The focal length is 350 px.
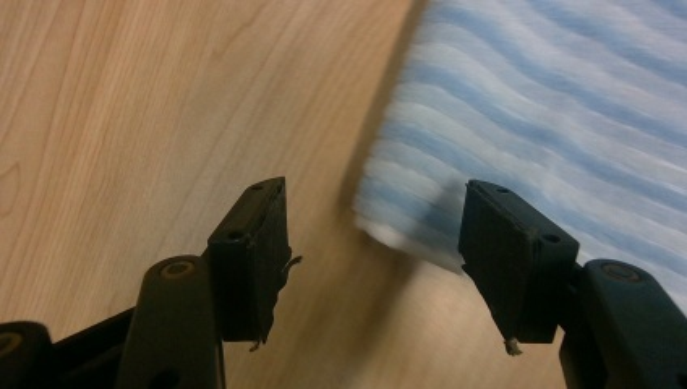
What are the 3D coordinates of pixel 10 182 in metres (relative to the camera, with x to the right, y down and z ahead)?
(-0.132, -0.005, 0.138)

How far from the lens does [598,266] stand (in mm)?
69

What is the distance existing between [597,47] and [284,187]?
0.120 meters

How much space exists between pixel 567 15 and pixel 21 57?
0.203m

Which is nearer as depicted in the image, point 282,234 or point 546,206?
point 282,234

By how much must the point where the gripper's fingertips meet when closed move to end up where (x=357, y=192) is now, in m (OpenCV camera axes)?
(-0.005, -0.008, 0.018)

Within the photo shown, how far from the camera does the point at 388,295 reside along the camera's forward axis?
13.4 cm

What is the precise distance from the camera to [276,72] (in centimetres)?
13.0

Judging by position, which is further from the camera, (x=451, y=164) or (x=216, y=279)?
(x=451, y=164)

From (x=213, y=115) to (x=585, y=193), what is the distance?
14.1 cm

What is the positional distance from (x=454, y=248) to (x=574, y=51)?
8.2cm

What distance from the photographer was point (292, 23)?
128 millimetres

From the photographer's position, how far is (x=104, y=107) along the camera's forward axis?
134 millimetres

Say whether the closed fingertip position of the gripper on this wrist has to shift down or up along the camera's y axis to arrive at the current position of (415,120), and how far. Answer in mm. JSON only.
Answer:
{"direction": "up", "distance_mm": 34}

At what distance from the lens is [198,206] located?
0.135 metres

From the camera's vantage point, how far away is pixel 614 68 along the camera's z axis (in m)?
0.123

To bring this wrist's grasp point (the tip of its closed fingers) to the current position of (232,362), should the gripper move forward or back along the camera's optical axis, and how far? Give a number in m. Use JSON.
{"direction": "forward", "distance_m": 0.026}

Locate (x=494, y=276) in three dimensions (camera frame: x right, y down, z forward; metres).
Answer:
(0.037, 0.020, 0.085)

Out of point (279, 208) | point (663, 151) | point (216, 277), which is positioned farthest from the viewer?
point (663, 151)

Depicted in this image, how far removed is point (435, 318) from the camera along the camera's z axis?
0.439ft

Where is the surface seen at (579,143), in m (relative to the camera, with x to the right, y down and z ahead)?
(0.085, -0.019, 0.126)

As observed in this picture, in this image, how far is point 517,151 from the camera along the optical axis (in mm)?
128

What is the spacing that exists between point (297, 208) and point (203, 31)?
0.074 meters

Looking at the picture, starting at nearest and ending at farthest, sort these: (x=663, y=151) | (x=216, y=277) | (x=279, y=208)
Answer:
(x=216, y=277) → (x=279, y=208) → (x=663, y=151)

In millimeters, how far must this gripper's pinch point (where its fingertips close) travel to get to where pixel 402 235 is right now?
21

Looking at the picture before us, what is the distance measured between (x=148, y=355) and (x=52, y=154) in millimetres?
128

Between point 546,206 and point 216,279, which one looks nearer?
point 216,279
